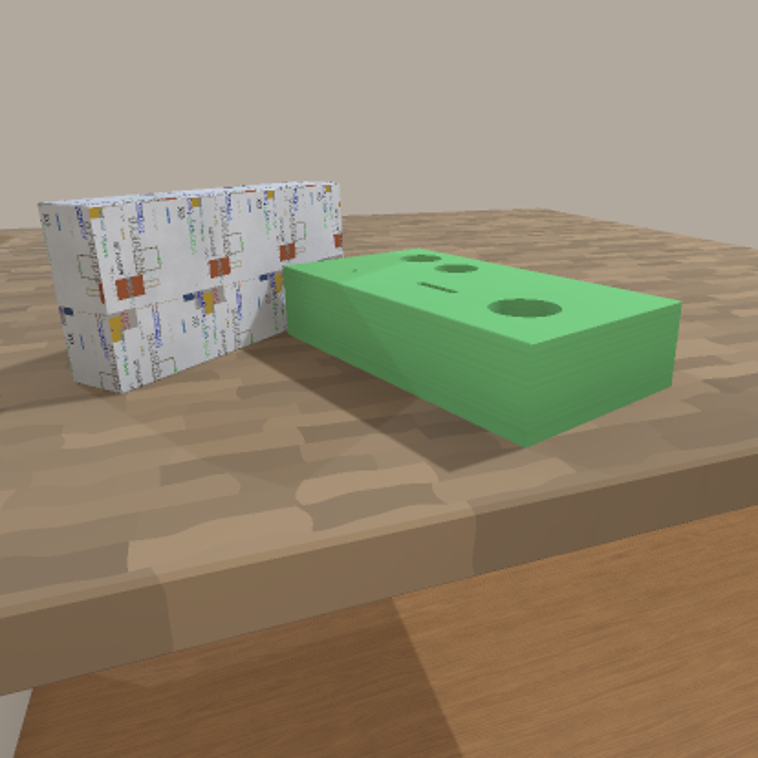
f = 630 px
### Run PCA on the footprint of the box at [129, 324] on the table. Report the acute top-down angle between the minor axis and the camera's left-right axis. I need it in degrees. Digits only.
33

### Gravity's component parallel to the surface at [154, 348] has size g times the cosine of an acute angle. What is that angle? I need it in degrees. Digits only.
0

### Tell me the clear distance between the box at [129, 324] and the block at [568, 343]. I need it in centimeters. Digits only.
0.5

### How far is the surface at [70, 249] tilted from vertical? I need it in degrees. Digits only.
0

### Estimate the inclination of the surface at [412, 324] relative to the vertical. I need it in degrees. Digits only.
0

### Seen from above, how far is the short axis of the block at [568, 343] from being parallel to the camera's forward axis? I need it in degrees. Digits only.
56

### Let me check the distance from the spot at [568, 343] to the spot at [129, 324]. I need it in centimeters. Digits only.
22.1

